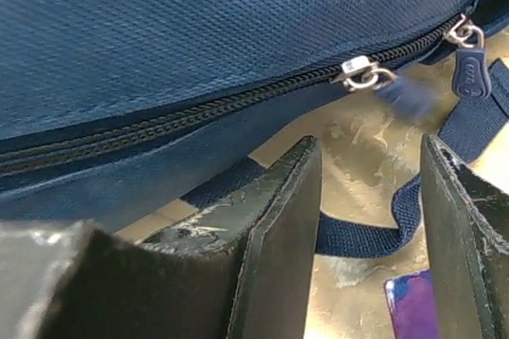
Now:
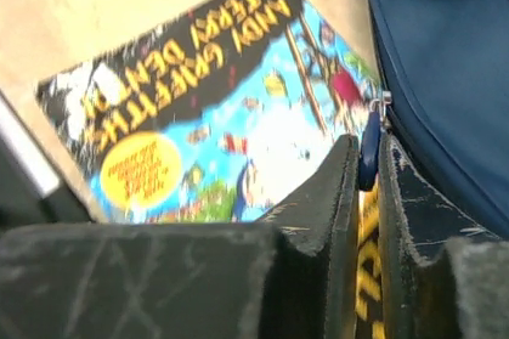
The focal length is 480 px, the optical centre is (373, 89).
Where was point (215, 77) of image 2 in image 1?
out of view
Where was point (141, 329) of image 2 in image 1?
on the gripper
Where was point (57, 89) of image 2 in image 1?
out of view
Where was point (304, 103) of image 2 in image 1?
out of view
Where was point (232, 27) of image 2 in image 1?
out of view
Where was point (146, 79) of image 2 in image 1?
out of view
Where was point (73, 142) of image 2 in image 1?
out of view
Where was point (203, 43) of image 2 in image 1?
out of view
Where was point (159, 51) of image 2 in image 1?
out of view
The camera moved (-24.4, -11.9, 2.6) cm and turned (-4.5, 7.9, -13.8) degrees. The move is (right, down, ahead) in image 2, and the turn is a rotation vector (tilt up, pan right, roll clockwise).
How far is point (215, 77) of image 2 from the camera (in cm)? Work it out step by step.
In image 1: out of view, so can't triangulate
Estimated depth ~ 22.4 cm
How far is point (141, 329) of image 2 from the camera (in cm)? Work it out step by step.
In image 1: it moves with the camera, so can't triangulate
Estimated depth ~ 3.5 cm
